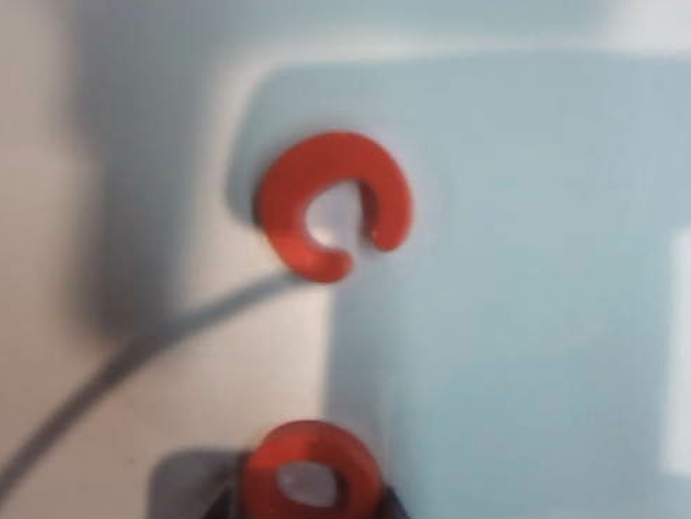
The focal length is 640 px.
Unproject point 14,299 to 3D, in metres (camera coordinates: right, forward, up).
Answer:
(-0.056, 0.112, -0.007)

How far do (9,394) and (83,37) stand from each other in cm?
6.2

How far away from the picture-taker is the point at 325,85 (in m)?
0.10

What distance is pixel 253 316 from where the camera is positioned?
0.350 feet

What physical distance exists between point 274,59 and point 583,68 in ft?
0.16

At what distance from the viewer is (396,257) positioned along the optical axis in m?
0.10

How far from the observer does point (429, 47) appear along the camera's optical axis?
0.10 meters

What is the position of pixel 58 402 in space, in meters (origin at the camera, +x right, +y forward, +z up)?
(-0.049, 0.112, -0.024)

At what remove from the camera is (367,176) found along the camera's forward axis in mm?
100

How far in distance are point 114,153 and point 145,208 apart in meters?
0.01

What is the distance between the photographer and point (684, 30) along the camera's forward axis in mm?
95

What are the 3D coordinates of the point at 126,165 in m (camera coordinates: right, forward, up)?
(-0.037, 0.109, 0.016)

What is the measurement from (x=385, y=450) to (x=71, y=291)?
0.06 m

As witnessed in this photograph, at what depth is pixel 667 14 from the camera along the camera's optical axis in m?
0.10

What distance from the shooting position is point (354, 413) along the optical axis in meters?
0.10

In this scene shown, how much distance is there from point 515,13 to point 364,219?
0.130 ft

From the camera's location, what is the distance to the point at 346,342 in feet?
0.34

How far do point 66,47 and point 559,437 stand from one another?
0.336 feet
